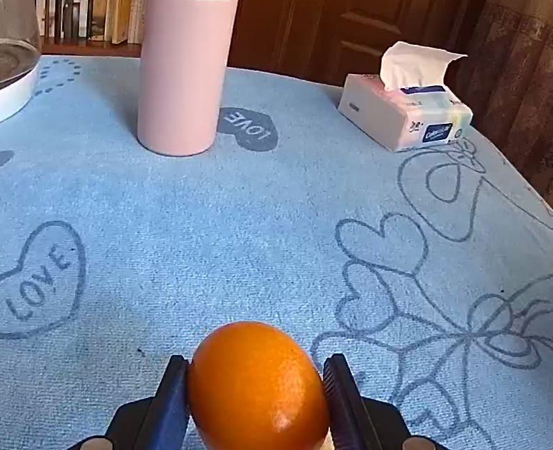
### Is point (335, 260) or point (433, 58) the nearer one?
point (335, 260)

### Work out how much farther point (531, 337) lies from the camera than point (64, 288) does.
53 mm

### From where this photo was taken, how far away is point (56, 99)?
347 mm

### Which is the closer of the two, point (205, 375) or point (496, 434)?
point (205, 375)

